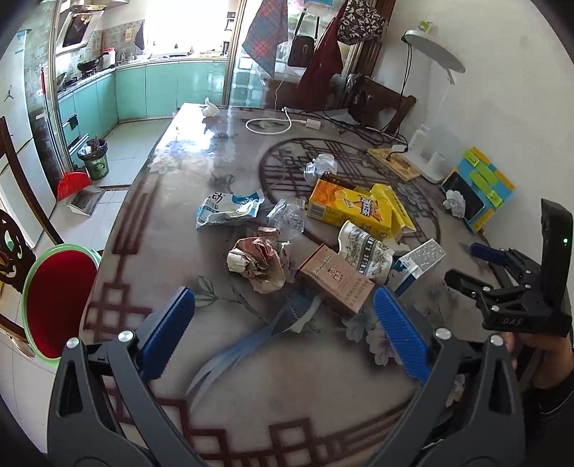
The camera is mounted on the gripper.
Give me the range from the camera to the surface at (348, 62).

100.3 centimetres

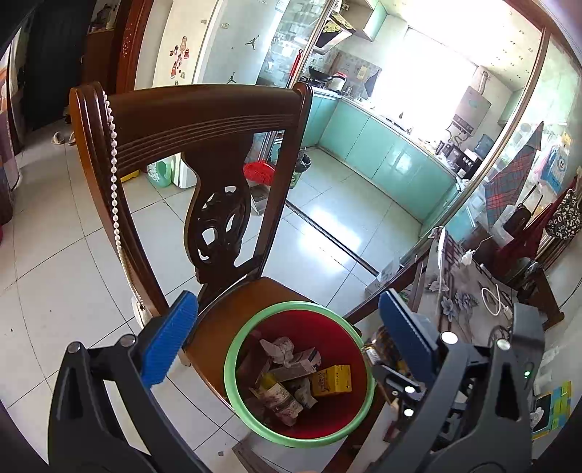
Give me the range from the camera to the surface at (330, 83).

238.3 centimetres

